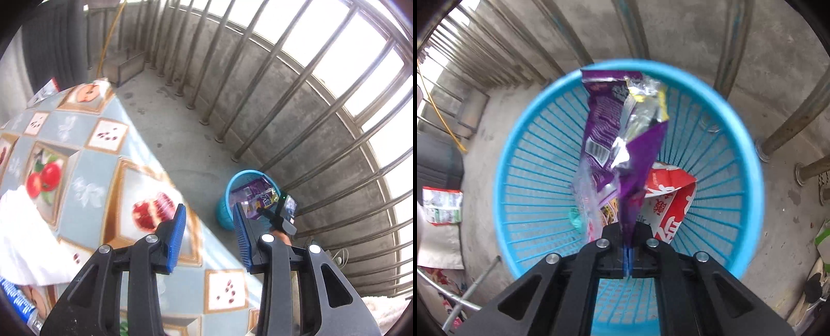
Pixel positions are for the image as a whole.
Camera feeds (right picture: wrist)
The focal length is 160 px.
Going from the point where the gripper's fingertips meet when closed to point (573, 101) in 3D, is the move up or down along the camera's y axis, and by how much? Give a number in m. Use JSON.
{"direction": "up", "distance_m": 0.107}

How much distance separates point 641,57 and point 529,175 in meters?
0.231

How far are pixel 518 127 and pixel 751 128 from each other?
1.361 feet

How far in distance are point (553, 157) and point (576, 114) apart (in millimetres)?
66

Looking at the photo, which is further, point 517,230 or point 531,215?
point 531,215

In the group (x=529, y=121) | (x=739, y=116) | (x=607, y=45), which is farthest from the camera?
(x=607, y=45)

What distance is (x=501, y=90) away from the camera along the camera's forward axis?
2.141 ft

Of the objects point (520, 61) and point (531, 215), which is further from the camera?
point (520, 61)

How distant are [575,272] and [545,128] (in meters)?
0.146

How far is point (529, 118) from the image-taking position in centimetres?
13.0

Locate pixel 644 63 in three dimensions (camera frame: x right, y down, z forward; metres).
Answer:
(0.015, -0.077, 0.091)

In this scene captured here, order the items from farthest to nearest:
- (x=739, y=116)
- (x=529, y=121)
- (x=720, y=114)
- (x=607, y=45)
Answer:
(x=607, y=45) > (x=739, y=116) > (x=529, y=121) > (x=720, y=114)

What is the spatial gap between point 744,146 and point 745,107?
0.325 meters

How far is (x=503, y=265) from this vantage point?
375 mm

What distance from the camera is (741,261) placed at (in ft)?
0.216

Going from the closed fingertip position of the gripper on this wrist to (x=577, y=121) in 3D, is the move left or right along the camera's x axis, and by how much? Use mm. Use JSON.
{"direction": "left", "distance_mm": 51}

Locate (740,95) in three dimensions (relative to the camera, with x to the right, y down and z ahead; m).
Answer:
(0.278, -0.189, 0.264)

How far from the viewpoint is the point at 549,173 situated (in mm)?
193

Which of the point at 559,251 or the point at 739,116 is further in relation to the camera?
the point at 739,116

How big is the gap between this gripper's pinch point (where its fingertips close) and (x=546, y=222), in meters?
0.127

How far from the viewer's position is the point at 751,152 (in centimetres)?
7.0

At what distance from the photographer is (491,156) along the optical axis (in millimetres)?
507

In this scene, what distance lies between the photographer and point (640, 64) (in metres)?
0.091

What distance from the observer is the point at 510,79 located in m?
0.541

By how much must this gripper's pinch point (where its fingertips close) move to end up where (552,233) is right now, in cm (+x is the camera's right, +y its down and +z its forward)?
(-9.8, 4.4, 6.1)

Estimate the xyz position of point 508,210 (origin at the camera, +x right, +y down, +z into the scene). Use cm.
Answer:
(-13.5, 4.2, 14.7)

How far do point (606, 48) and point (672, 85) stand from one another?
0.406 m
